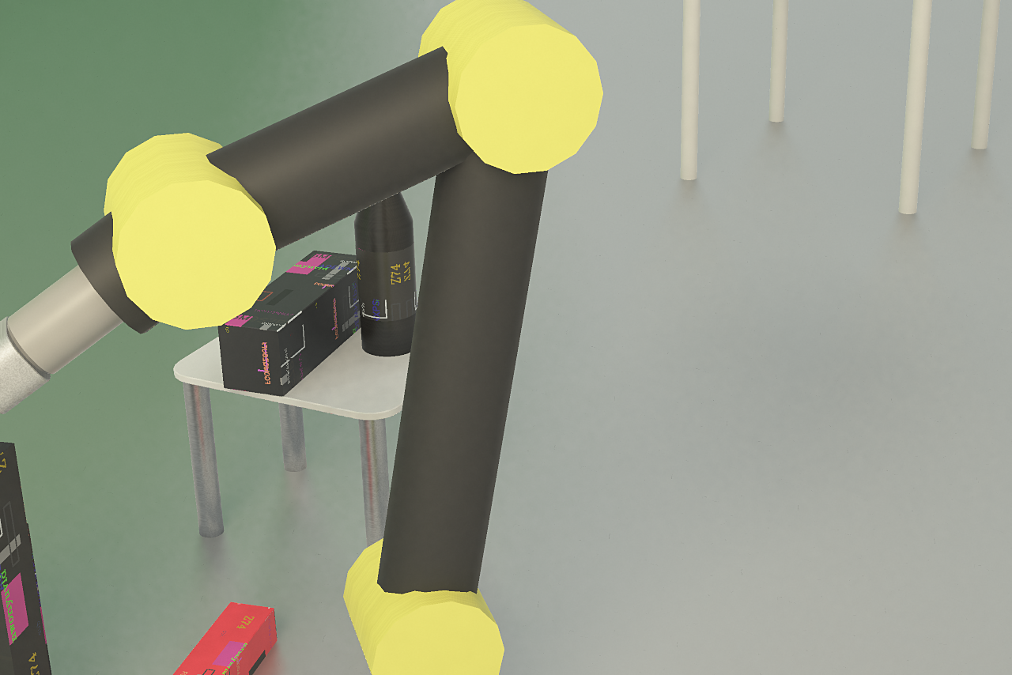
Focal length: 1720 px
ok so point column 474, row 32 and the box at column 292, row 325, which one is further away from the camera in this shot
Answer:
box at column 292, row 325
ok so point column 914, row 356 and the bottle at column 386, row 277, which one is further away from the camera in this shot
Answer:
point column 914, row 356
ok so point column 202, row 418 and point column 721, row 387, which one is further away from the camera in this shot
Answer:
point column 721, row 387
